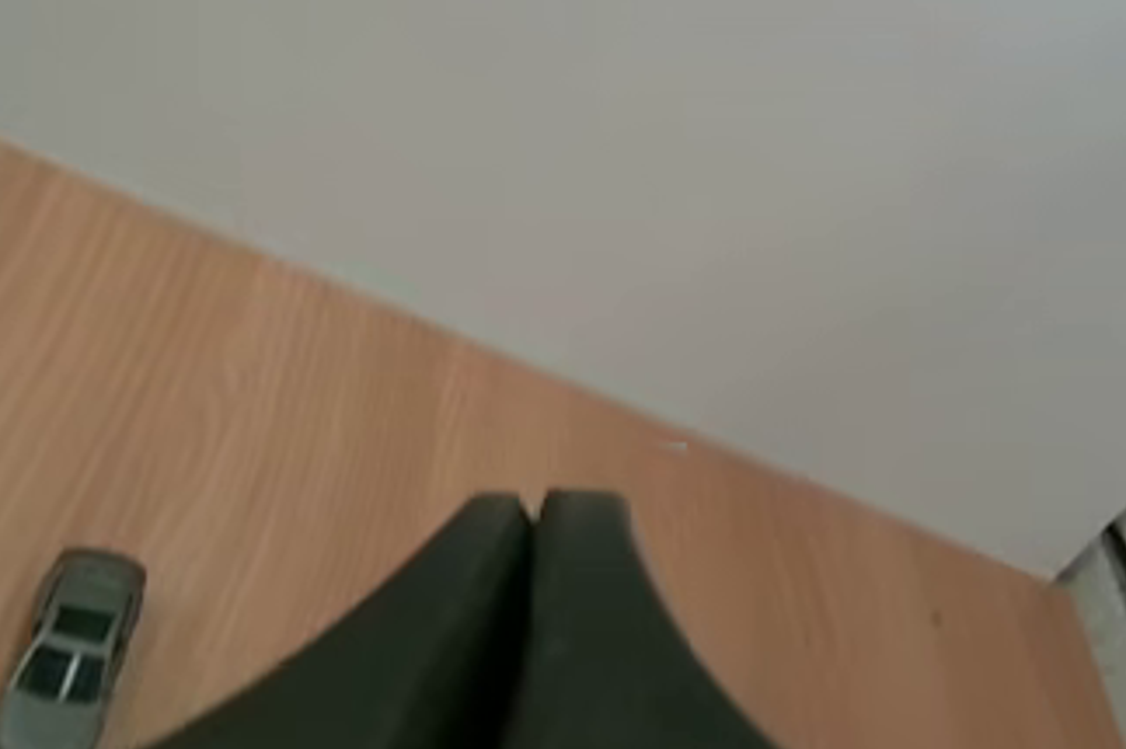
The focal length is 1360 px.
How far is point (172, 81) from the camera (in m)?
0.496
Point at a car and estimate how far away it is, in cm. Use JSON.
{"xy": [47, 722], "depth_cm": 33.5}
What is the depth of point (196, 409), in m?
0.456
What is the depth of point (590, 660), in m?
0.084
